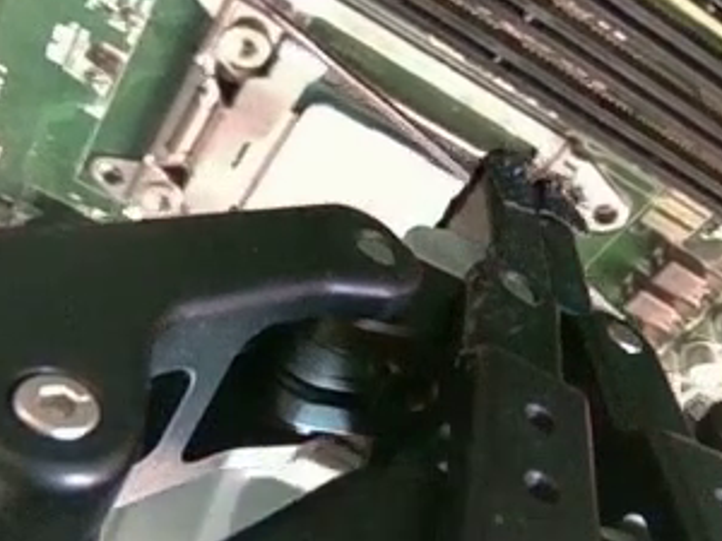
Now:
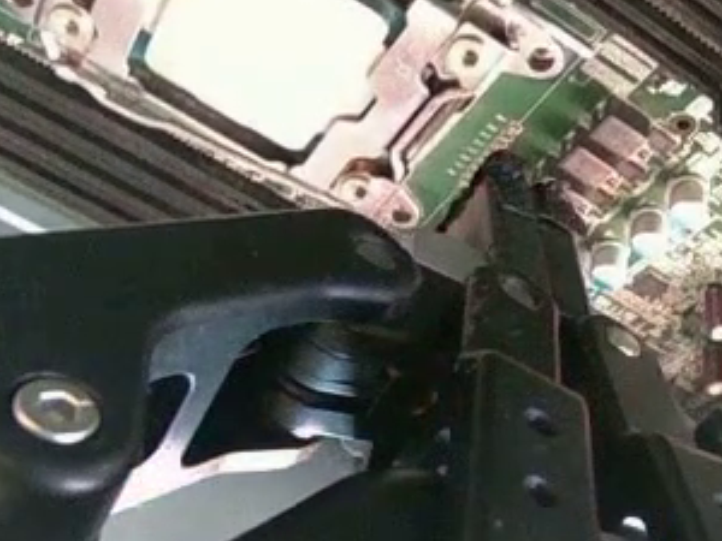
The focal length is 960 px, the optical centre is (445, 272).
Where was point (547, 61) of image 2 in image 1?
[610, 215]
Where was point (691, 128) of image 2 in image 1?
out of view
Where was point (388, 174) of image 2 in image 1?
hidden
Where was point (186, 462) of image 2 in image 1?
on the gripper
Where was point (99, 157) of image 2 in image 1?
hidden
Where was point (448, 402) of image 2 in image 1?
on the gripper
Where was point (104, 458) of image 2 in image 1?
on the gripper
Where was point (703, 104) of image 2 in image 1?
out of view
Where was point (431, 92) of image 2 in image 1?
hidden
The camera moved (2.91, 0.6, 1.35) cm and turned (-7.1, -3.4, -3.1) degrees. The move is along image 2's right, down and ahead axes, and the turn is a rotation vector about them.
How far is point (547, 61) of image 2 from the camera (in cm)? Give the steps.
Same point in image 1: (610, 215)
Lens distortion: small
With the camera's turn undone = (610, 215) rotated by (7.1, 3.4, 3.1) degrees = (678, 104)
Shift in x = 678 − 547 = 131 px
Pixels from centre = 678 − 445 = 233 px
Depth = (focal length × move right − pixels from centre × move ahead) / shift = (960 × 2.91 − 233 × 1.35) / 131 = (2793.6 − 314.55) / 131 = 2479.05 / 131 = 18.9 cm
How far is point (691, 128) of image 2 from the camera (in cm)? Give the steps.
Same point in image 1: out of view, so can't triangulate
Depth by eye ≈ 19.3 cm
